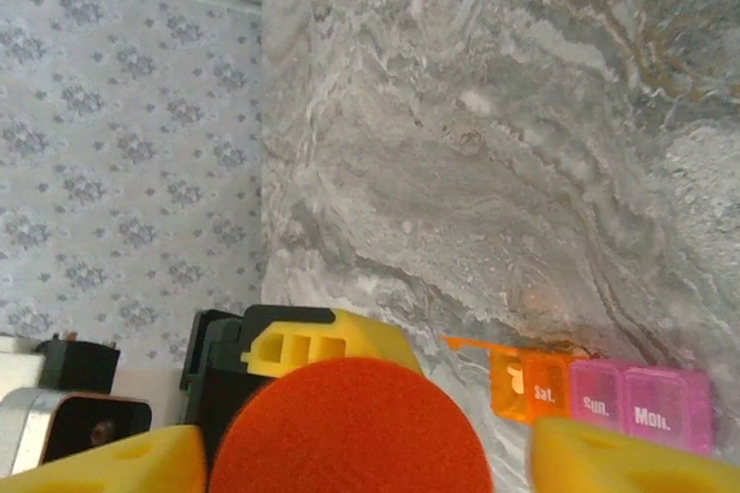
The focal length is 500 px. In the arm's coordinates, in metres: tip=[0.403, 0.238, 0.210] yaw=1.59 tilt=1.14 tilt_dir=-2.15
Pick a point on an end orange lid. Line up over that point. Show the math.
End orange lid: at (350, 461)
Where the gripper would land: (365, 445)
Gap right in the image ≈ 0.007 m (measured parallel to the ground, though from here the point appears left of the landing spot)
Gap up in the image ≈ 0.001 m
Image right, in the arm's axes = (cos(yaw), sin(yaw)) = (cos(1.59), sin(1.59)) = (-0.019, 1.000)
Image up, in the arm's axes = (-sin(yaw), cos(yaw)) = (-1.000, -0.019)
Move = gap right * image right + gap up * image up = 0.007 * (-0.019, 1.000) + 0.001 * (-1.000, -0.019) = (-0.001, 0.007) m
Target = tip + move = (0.403, 0.238) + (-0.001, 0.007) = (0.402, 0.245) m
Length of the move = sqrt((-0.001)^2 + 0.007^2) = 0.007 m
Lined up before moving (within 0.02 m)? 0.007 < 0.02, so yes
